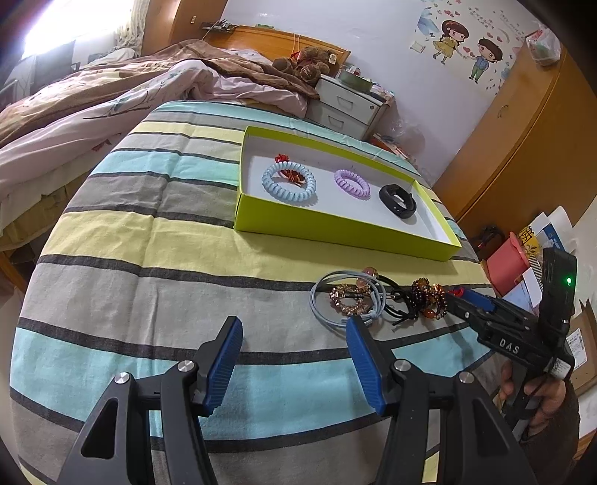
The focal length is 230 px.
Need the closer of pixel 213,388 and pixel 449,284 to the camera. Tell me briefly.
Pixel 213,388 is closer.
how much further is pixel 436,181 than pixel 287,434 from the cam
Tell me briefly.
Roughly 135.0cm.
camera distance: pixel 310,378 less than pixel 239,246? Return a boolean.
true
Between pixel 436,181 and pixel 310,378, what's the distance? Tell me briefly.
I get 183.7cm.
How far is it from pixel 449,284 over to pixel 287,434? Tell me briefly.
It's about 25.5cm.
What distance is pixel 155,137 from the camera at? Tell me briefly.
Somewhere near 21.6cm.
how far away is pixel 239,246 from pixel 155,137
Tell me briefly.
Best guess: 20.1cm.
